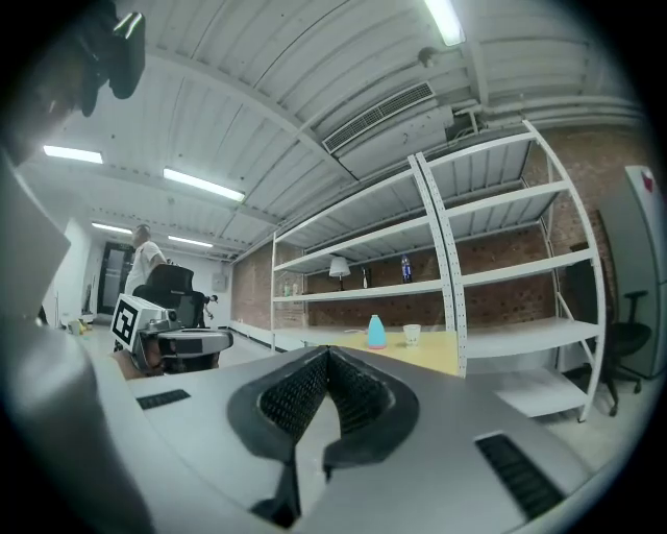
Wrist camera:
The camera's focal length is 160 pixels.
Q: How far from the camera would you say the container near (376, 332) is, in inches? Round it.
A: around 24 inches
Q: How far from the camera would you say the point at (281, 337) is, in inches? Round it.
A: around 109 inches
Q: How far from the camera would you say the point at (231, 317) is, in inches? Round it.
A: around 193 inches
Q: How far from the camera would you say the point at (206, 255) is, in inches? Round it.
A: around 180 inches
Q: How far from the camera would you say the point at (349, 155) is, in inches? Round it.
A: around 64 inches
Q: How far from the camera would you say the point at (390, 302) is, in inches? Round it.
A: around 64 inches
